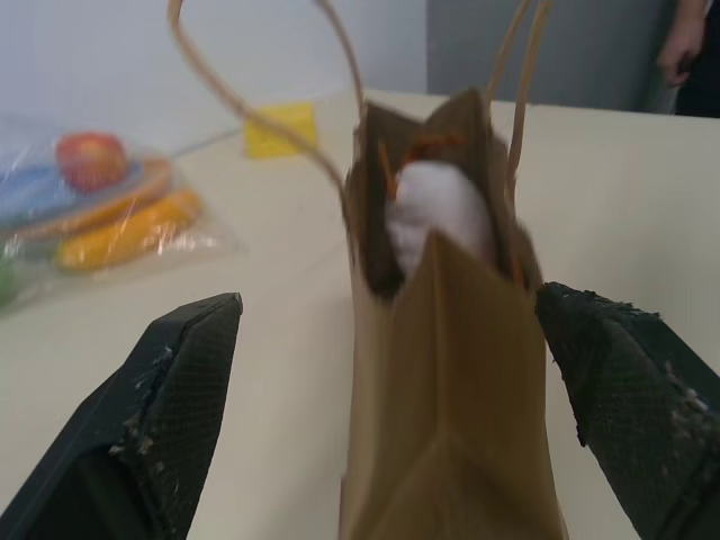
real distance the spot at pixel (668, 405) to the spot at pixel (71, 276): 446 mm.
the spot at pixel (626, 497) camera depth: 73 mm.
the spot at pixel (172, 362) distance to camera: 67 mm.
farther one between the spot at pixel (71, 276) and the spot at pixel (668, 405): The spot at pixel (71, 276).
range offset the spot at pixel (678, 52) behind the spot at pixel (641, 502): 819 mm.
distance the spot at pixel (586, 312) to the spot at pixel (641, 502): 31 mm.
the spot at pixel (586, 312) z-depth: 81 mm.
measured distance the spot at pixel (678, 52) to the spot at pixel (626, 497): 1123 mm.
